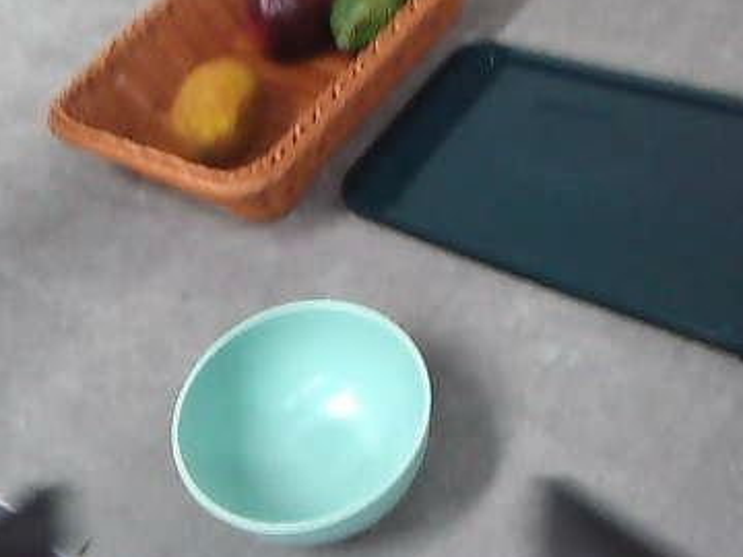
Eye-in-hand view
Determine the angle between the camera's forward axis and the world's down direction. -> ~41°
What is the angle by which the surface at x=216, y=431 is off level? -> ~55°
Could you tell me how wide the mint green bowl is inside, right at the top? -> ~0.11m
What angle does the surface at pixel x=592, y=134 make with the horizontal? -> ~1°
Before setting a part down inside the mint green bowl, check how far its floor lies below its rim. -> ~0.05m
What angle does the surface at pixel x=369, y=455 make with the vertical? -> ~81°
